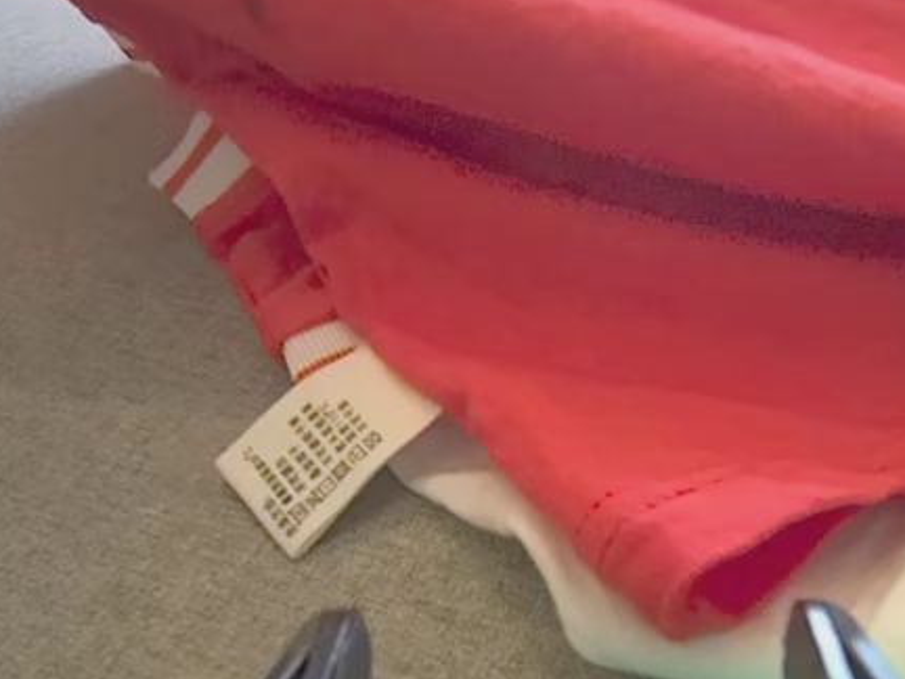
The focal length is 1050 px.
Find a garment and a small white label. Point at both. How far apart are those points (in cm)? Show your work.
Garment: pixel (792, 162), depth ≈ 16.5 cm
Small white label: pixel (346, 418), depth ≈ 17.3 cm
Difference across the image ≈ 8.2 cm
Depth difference = 17.3 - 16.5 = 0.8 cm
Straight-line distance = sqrt(difference across the image^2 + depth difference^2) = sqrt(8.2^2 + 0.8^2) = 8.2 cm
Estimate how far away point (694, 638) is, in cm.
13.4
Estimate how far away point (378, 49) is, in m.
0.18
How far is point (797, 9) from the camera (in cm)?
18.3
